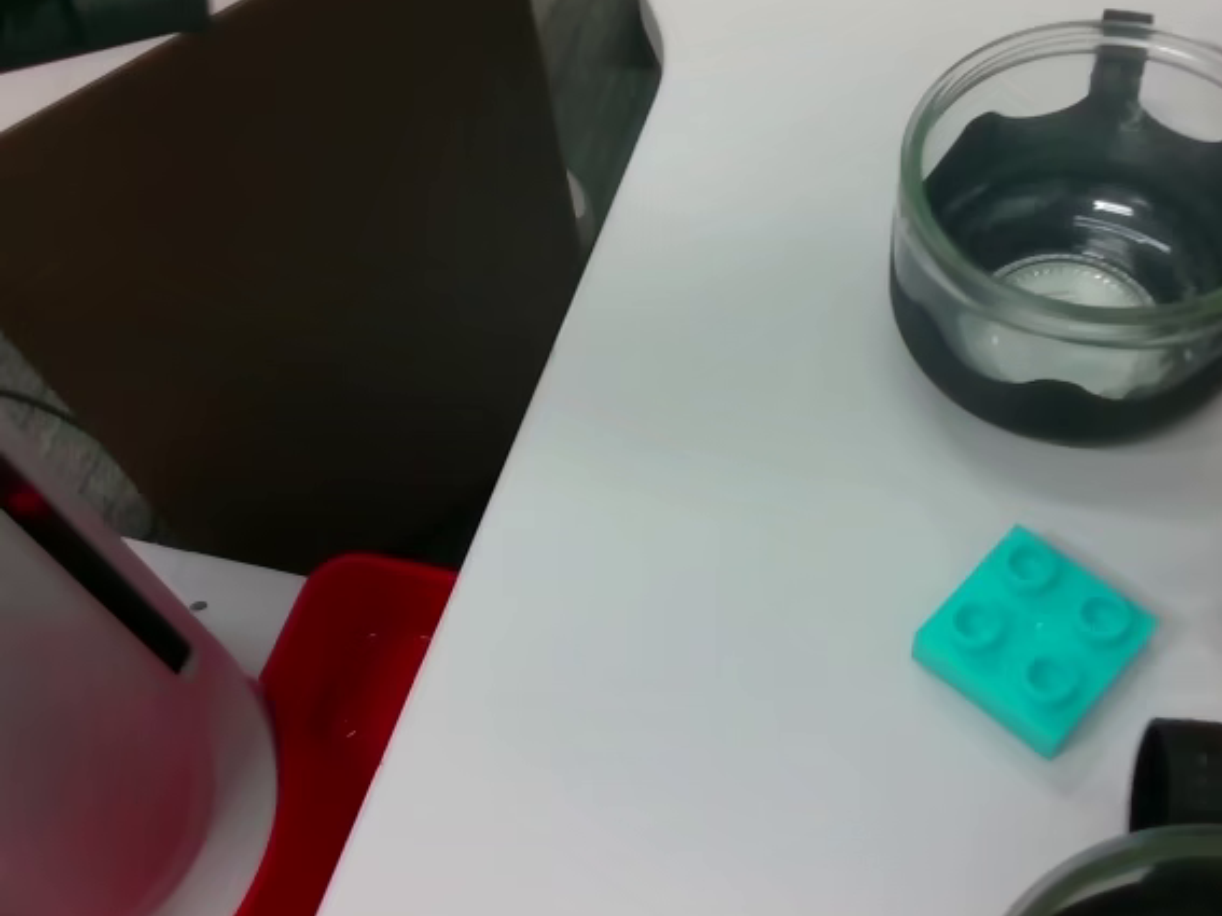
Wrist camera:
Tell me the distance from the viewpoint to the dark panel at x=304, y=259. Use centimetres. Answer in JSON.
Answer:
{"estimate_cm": 83.2}
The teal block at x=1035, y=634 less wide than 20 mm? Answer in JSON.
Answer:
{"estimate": false}
